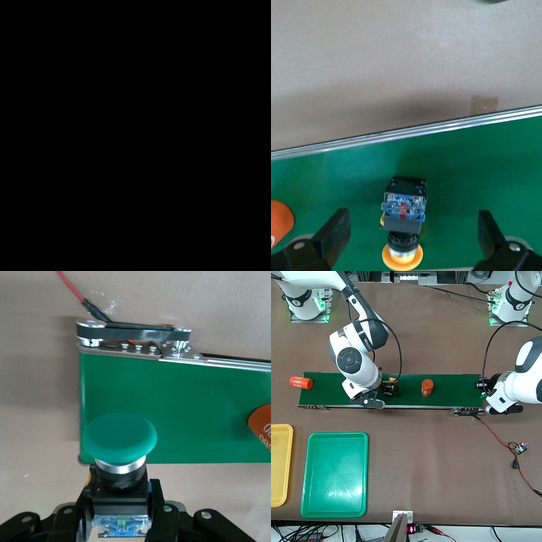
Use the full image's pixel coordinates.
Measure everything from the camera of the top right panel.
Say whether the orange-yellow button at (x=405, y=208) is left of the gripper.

Yes.

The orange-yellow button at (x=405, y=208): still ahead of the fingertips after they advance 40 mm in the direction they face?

No.

